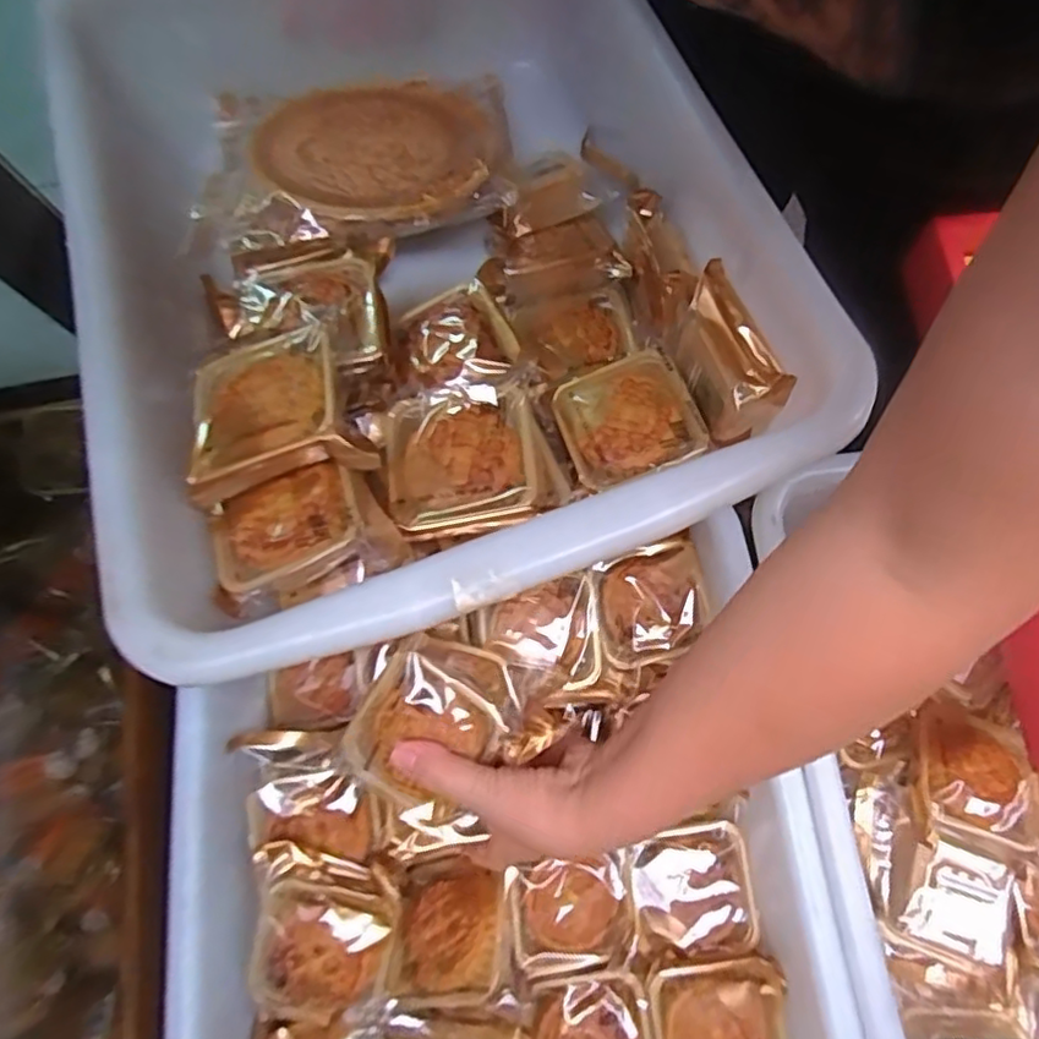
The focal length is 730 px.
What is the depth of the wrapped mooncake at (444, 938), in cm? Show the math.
Opposite edges: (461, 858), (461, 1000)
Actual span ≈ 8.8 cm
Span in the image = 1000 - 858 = 142 px
Distance from the camera = focal length * actual span / span in the image = 730 * 8.8 / 142 = 45.2 cm
